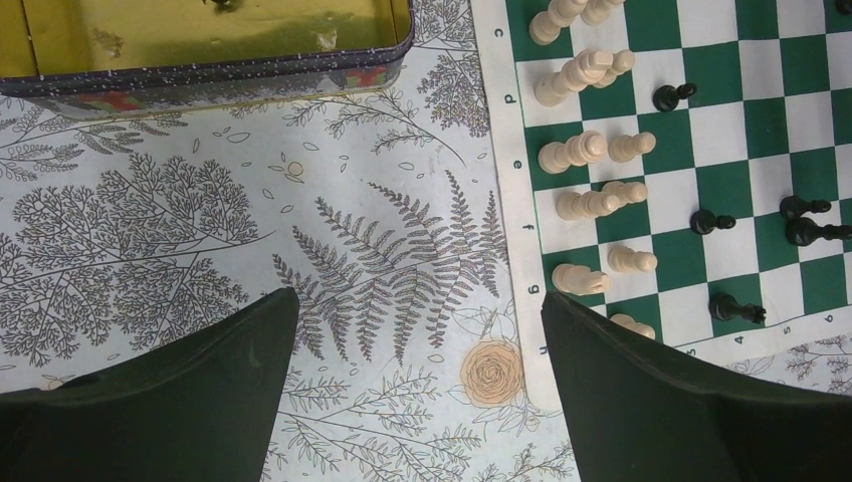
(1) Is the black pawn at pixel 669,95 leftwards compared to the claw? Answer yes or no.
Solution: No.
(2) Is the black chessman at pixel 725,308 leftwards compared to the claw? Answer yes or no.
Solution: No.
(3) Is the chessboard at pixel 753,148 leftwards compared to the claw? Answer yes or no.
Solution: No.
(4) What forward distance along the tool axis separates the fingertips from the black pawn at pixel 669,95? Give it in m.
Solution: 0.152
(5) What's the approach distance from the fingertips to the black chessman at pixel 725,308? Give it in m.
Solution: 0.063
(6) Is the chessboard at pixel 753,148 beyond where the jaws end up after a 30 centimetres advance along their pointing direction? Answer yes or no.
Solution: No.
